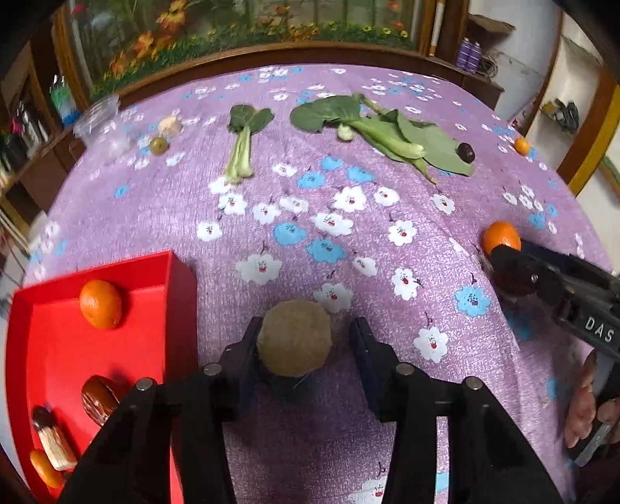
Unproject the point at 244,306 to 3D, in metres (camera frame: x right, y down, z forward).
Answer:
(-0.037, 0.026, 0.131)

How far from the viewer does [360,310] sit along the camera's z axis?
130 mm

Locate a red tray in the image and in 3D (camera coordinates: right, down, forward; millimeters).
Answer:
(171,271), at (-69, 5, 105)

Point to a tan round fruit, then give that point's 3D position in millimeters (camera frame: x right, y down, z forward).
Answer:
(295, 337), at (-6, 31, 93)

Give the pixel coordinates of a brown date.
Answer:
(99, 399)

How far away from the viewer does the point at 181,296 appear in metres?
0.113

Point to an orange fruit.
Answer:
[101, 304]

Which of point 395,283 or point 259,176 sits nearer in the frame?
point 395,283

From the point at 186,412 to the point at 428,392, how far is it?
7.5cm

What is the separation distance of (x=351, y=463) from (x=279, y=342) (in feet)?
0.255

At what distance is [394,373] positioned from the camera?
0.238ft

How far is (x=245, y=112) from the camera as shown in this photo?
0.236m

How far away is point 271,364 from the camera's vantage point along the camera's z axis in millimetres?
94

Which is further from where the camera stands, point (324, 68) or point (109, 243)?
point (324, 68)

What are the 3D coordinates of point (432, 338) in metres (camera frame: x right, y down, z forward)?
(0.072, 0.045, 0.121)

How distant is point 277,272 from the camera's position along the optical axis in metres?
0.142

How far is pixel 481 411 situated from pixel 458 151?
0.271 m

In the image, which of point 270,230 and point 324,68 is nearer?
point 270,230

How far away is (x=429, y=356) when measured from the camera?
11.5 centimetres

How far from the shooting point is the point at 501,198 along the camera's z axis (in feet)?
0.615

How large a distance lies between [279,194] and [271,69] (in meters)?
0.402
